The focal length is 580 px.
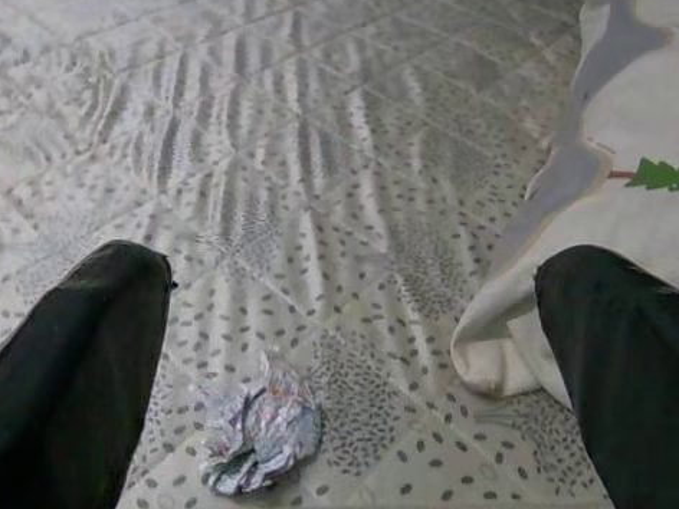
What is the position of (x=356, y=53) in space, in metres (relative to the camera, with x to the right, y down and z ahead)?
(0.021, -0.254, 0.735)

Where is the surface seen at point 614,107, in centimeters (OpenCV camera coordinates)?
(23.2, -12.4, 50.0)

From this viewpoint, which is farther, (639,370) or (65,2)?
(65,2)

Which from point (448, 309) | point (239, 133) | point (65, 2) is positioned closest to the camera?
point (448, 309)

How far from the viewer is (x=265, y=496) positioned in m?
0.371

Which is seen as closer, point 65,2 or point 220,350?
point 220,350

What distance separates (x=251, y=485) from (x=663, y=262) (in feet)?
0.976

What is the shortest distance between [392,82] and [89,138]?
0.349m

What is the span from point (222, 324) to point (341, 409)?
0.365 feet

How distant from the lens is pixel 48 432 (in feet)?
0.195

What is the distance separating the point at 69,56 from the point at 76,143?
16.5 centimetres

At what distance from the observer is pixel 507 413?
42.9 centimetres

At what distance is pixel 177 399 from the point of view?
40.5cm

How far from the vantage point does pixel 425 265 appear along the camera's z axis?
1.679 ft

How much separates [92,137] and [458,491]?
0.461 metres

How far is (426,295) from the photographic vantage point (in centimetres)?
49.0

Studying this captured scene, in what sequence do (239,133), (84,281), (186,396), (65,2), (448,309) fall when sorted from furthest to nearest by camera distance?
(65,2), (239,133), (448,309), (186,396), (84,281)

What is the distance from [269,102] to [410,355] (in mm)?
339

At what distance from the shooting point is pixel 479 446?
0.411 metres

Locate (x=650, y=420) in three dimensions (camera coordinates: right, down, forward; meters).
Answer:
(0.039, 0.021, 0.076)

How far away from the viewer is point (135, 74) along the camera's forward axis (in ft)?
2.146

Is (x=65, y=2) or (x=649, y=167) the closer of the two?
(x=649, y=167)

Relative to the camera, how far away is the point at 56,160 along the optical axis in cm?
54.6
